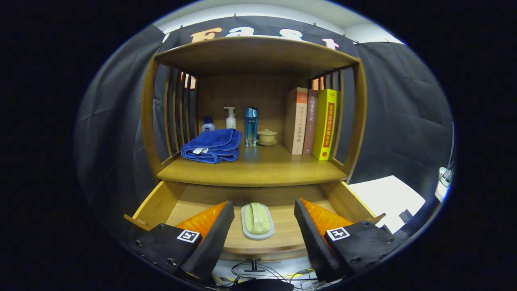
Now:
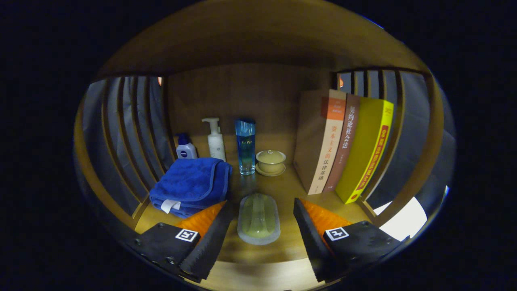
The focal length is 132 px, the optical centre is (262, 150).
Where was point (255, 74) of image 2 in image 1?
[258, 82]
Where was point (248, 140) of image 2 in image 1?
[252, 120]
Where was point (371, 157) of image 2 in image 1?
[326, 122]
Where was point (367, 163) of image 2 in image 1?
[325, 125]
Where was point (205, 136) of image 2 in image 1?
[224, 119]
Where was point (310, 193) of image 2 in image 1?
[293, 153]
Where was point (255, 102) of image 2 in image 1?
[258, 99]
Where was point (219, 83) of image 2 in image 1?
[236, 86]
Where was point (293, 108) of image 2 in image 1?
[282, 103]
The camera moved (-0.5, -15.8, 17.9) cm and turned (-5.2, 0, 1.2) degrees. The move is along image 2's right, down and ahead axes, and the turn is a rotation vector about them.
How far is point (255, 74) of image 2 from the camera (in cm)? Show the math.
Same point in image 1: (258, 82)
Lens distortion: too large to triangulate
Depth ~ 31.3 cm
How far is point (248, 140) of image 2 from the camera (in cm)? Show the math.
Same point in image 1: (252, 120)
Lens distortion: too large to triangulate
Depth ~ 33.6 cm
